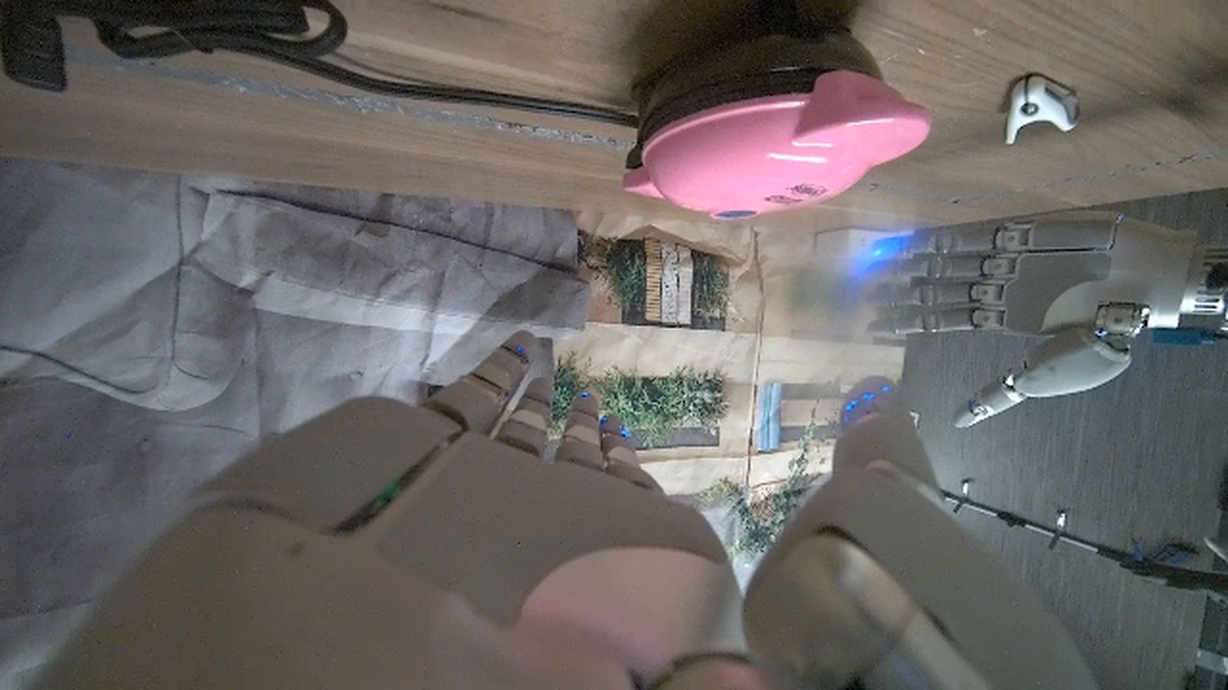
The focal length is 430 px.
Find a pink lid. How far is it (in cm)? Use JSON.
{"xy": [764, 154], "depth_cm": 18.5}
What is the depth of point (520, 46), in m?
0.219
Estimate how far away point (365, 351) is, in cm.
52.1
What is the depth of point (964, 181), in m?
0.486
